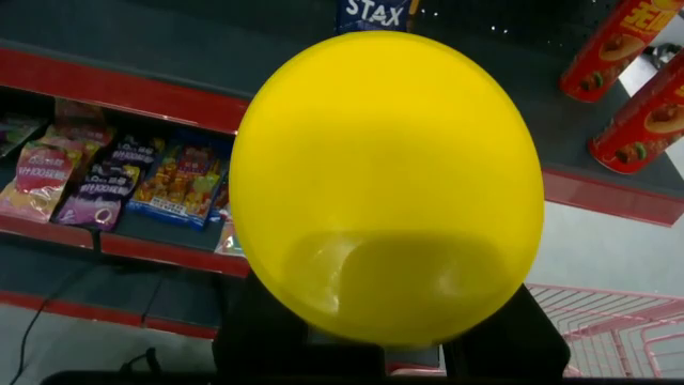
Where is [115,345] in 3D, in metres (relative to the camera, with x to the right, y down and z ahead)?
(-0.644, 0.434, 1.004)

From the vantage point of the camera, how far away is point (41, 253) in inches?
40.02

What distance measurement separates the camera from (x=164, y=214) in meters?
0.708

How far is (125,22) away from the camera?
44.6 cm

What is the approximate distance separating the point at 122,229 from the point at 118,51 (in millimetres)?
420

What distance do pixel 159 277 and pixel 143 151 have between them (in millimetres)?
425

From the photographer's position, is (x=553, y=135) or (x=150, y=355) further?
(x=150, y=355)

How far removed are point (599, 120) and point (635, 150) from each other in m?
0.107

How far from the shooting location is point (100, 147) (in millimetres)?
784

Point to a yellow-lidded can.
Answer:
[387, 183]

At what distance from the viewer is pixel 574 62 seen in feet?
1.739

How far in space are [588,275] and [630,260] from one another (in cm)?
27.6

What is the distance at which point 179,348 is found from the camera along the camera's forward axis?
1.024 metres

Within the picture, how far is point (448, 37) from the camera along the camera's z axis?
1.907ft

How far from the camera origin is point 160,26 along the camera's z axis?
45.5 cm

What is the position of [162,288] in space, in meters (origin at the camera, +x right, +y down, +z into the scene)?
(-0.518, 0.275, 1.022)

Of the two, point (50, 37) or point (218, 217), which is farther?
point (218, 217)

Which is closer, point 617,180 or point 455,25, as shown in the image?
point 617,180
